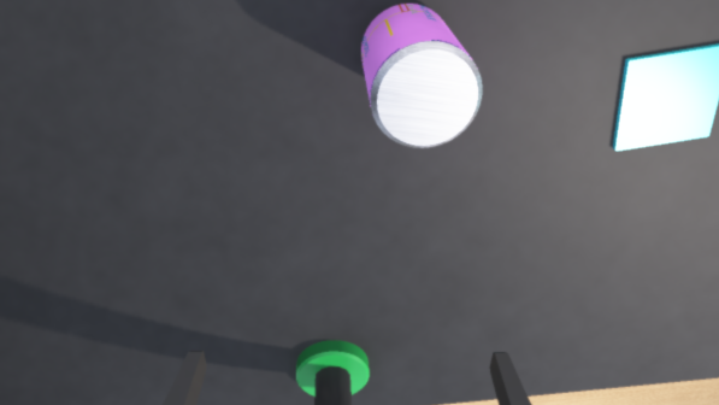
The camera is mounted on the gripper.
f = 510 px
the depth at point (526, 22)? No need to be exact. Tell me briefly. The estimated depth of point (526, 22) from the camera is 42cm.
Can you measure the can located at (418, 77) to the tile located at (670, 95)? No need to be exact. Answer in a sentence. The can located at (418, 77) and the tile located at (670, 95) are 27cm apart.
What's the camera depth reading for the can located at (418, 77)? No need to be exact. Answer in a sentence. The can located at (418, 77) lies at roughly 32cm from the camera.
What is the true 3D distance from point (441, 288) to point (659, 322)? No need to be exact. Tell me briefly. Straight-line distance, point (441, 288) to point (659, 322): 29cm.
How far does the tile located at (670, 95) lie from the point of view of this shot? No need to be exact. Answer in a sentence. As far as I can tell, the tile located at (670, 95) is 45cm from the camera.
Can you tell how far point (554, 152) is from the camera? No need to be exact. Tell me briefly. Along the camera's viewing axis, point (554, 152) is 49cm out.
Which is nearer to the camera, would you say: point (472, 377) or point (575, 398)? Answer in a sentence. Between point (472, 377) and point (575, 398), the one closer to the camera is point (472, 377).
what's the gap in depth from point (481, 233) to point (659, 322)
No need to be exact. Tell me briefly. Measured from the camera, point (659, 322) sits behind point (481, 233) by 9cm.
